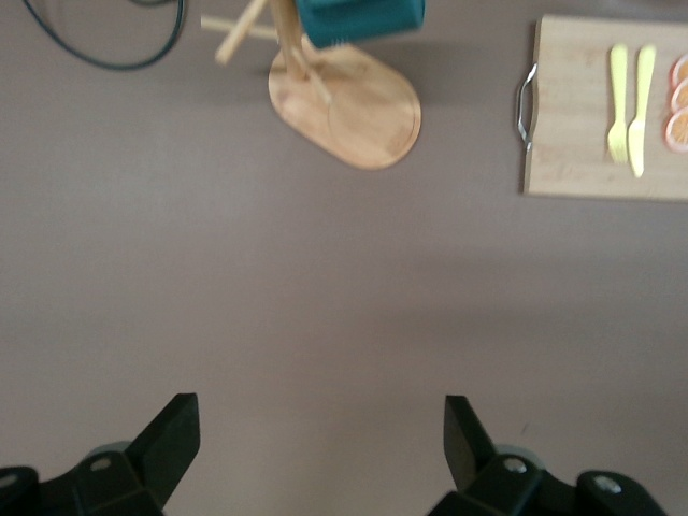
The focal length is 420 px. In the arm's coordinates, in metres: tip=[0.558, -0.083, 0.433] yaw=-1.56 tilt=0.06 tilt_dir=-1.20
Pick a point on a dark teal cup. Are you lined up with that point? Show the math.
Dark teal cup: pixel (333, 22)
Going straight down, the gripper lands at: (324, 285)
Offset right in the image ≈ 0.014 m
Offset up in the image ≈ 0.261 m
Image right, in the arm's axes = (cos(yaw), sin(yaw)) = (cos(-1.56), sin(-1.56)) = (0.011, -1.000)
Image up, in the arm's axes = (-sin(yaw), cos(yaw)) = (1.000, 0.011)
Move = offset right × image right + offset up × image up = 0.014 × (0.011, -1.000) + 0.261 × (1.000, 0.011) = (0.261, -0.011) m
New position = tip + move = (0.558, -0.083) + (0.261, -0.011) = (0.819, -0.094) m
Length of the move = √(0.261² + (-0.011)²) = 0.261 m
Lined up (within 0.02 m)? 0.261 ≥ 0.02, so no
